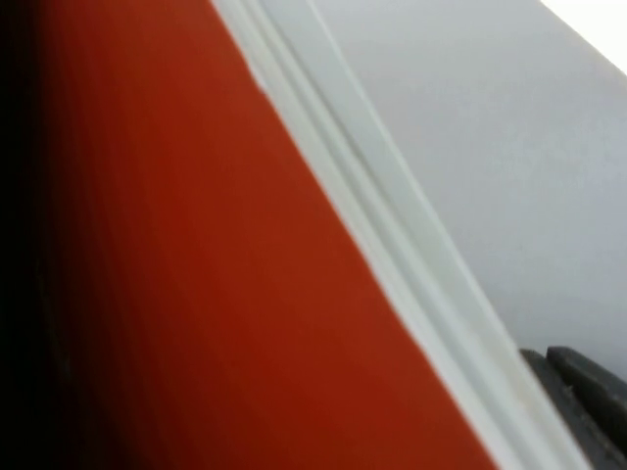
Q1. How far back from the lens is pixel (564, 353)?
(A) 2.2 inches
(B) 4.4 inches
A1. B

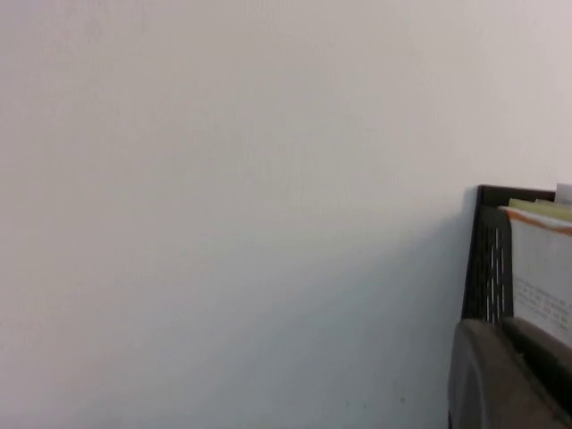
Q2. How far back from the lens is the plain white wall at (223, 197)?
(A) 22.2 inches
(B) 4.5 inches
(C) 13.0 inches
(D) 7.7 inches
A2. A

